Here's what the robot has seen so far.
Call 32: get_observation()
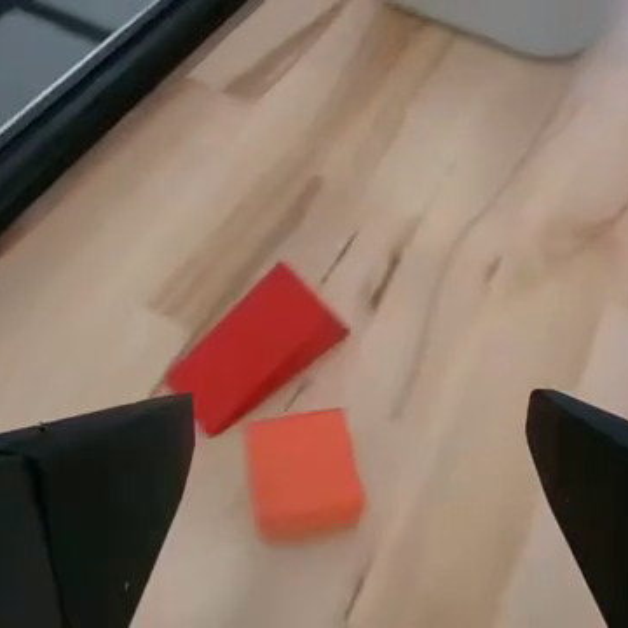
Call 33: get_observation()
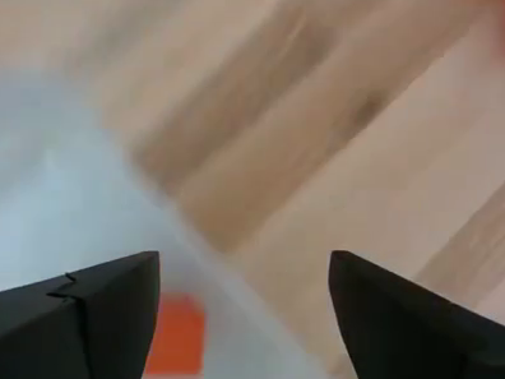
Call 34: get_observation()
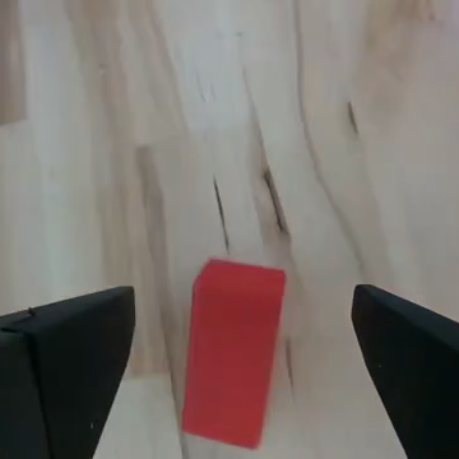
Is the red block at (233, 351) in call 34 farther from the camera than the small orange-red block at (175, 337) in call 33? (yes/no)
No.
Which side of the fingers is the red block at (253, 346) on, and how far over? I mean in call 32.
Left: 30 mm.
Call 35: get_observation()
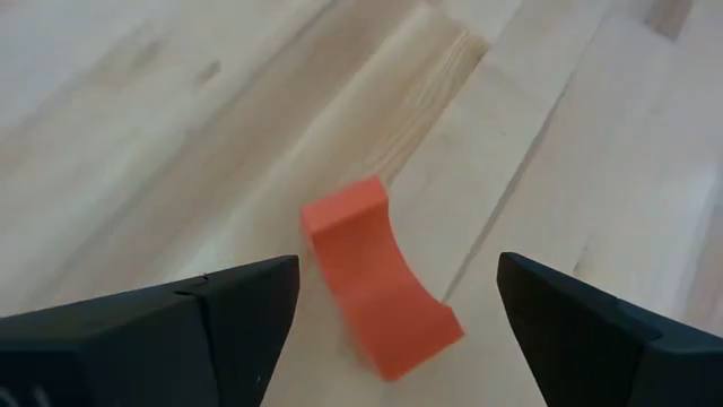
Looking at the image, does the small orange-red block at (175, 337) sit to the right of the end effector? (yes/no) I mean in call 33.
No.
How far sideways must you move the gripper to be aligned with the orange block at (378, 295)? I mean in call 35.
Left: 5 mm.
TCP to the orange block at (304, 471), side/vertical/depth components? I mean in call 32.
Left: 12 mm, down: 37 mm and forward: 35 mm.
